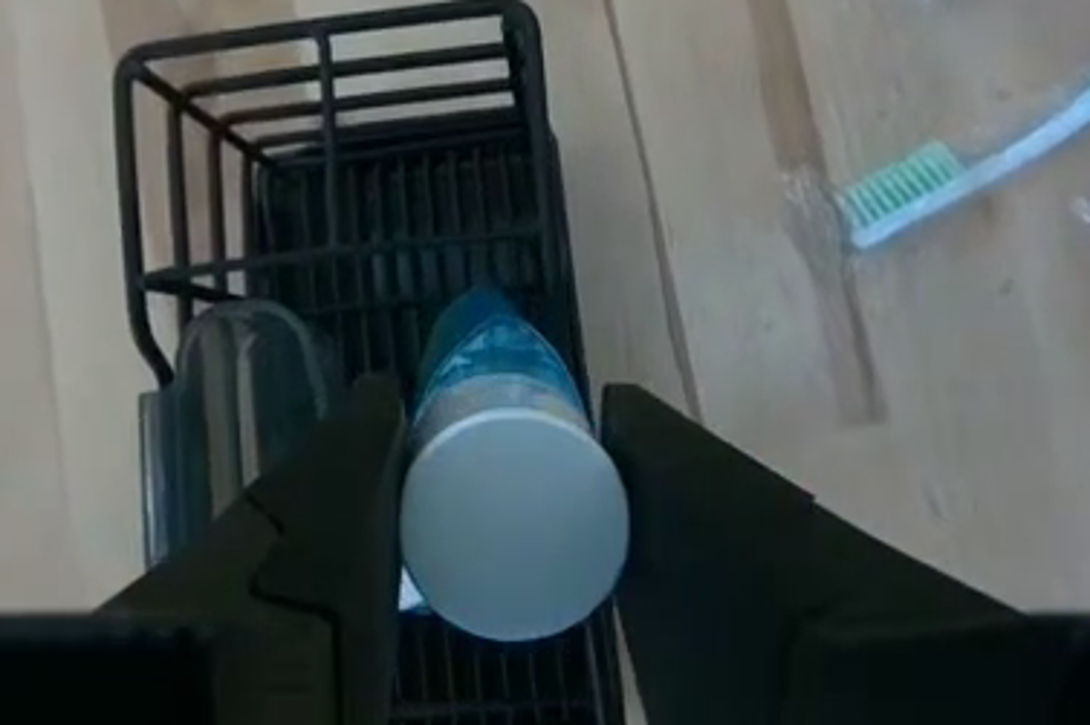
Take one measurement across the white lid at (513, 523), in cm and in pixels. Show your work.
True size: about 2.3 cm
Edge pixels: (513, 408), (513, 639)
Size in the image = 639 - 408 = 231 px
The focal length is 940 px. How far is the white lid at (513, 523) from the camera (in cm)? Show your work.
Distance = focal length * true size / size in the image = 940 * 2.3 / 231 = 9.4 cm
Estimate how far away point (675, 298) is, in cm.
24.7
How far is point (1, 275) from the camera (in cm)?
28.0
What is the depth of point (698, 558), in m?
0.073
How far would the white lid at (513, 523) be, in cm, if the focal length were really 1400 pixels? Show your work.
Distance = focal length * true size / size in the image = 1400 * 2.3 / 231 = 13.9 cm
